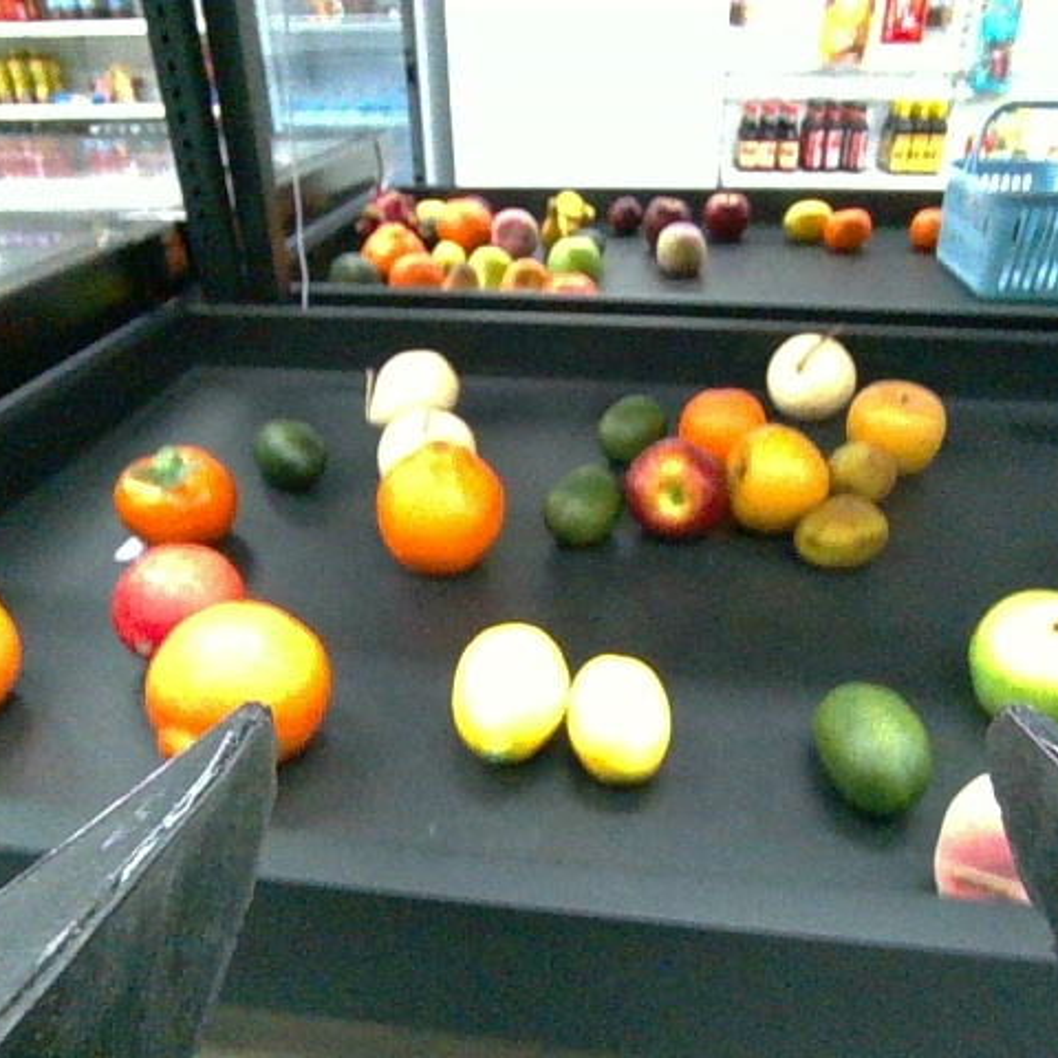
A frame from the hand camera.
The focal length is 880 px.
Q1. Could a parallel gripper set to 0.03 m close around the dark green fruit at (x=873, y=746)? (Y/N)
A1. N.

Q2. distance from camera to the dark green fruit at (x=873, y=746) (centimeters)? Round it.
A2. The range from the camera to the dark green fruit at (x=873, y=746) is 46 cm.

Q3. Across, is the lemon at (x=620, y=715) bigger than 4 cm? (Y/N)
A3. Y.

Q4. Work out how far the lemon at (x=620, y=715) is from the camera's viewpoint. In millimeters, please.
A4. Looking through the camera, the lemon at (x=620, y=715) is about 478 mm away.

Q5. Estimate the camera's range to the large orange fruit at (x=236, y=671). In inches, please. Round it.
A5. Relative to the camera, the large orange fruit at (x=236, y=671) sits at a depth of 18 in.

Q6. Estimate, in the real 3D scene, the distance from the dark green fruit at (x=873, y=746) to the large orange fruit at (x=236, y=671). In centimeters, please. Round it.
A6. The real-world distance between the dark green fruit at (x=873, y=746) and the large orange fruit at (x=236, y=671) is approximately 34 cm.

